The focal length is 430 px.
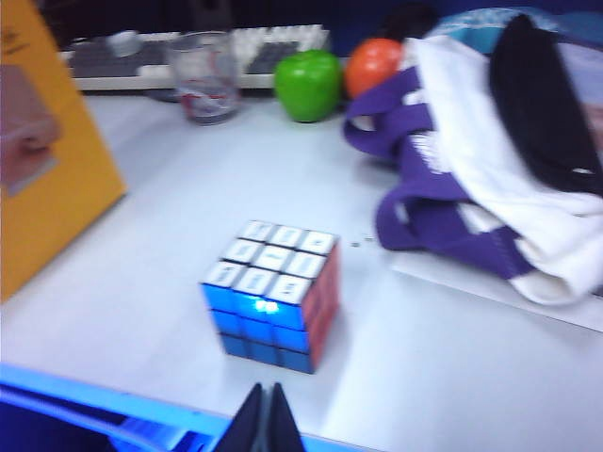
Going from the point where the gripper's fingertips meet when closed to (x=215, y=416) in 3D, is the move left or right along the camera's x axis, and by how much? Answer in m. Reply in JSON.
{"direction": "left", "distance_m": 0.038}

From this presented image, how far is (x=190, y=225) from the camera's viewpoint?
366mm

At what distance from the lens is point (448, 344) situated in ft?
0.81

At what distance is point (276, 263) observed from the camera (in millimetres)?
230

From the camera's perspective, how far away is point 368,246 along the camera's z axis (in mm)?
322

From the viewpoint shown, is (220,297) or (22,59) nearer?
(220,297)

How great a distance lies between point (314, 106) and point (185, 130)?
16.5 cm

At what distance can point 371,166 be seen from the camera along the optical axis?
415mm

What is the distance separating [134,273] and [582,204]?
0.31 m

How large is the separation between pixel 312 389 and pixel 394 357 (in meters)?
0.05

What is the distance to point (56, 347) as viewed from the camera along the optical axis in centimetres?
27.4

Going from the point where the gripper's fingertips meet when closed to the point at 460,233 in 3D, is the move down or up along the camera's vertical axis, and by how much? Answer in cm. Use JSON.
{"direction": "up", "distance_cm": 3.2}

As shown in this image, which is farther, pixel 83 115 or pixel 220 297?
pixel 83 115

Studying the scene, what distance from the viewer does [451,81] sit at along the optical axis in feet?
1.22

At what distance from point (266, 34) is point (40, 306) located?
487 millimetres

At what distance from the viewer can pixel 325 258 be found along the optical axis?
0.23 meters

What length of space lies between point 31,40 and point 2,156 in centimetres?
9.2

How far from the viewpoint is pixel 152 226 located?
0.37 m

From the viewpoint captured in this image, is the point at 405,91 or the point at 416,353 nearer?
the point at 416,353

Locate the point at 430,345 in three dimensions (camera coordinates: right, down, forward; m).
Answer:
(0.071, 0.069, 0.247)

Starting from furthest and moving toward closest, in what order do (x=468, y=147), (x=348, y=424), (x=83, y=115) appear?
(x=83, y=115)
(x=468, y=147)
(x=348, y=424)

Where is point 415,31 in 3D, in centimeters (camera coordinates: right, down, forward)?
(13.4, -23.9, 53.2)

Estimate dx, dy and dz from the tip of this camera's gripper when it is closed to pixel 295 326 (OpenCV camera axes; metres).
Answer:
(0.003, 0.014, 0.122)

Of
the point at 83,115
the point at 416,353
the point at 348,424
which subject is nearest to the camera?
the point at 348,424

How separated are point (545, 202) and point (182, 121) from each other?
434mm

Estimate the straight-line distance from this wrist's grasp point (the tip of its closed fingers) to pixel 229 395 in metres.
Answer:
0.15

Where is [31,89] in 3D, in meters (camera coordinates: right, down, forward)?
(-0.203, -0.099, 0.317)
